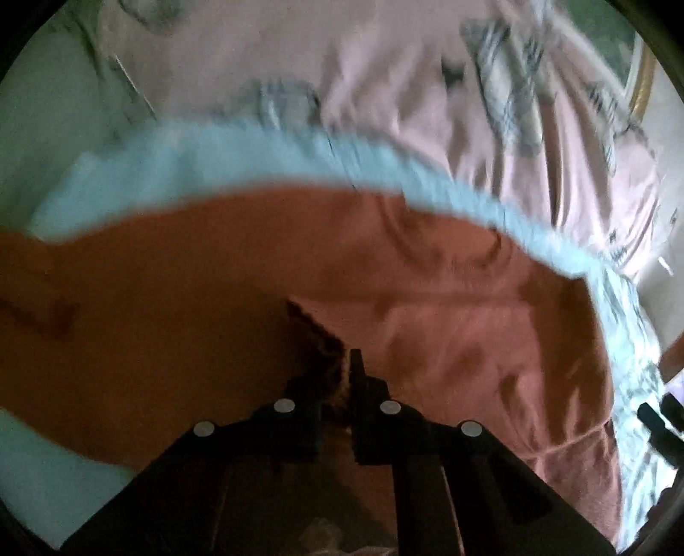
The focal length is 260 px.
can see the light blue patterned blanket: Yes
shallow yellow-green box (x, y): Not in the image
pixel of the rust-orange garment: [193, 308]
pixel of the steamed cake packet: Not visible
